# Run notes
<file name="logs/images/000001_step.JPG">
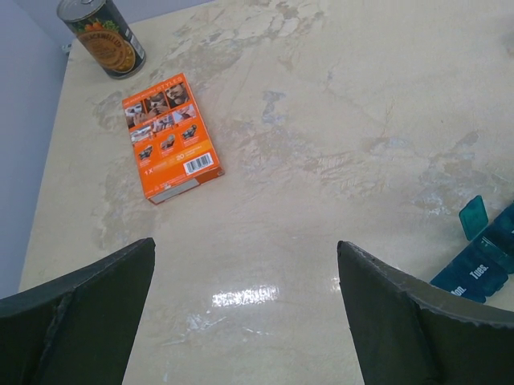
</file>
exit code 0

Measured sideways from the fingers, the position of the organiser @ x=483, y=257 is 0.208 meters right.
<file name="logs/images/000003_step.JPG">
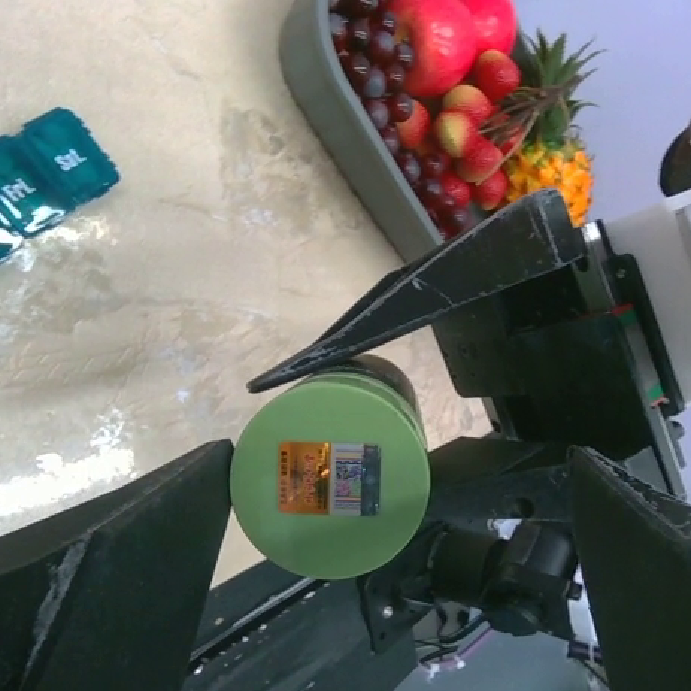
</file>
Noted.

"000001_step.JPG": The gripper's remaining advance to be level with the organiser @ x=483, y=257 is 0.062 meters.
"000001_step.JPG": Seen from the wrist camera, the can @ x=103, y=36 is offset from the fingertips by 0.215 meters left.
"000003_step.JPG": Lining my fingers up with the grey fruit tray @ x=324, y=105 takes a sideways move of 0.060 meters left.
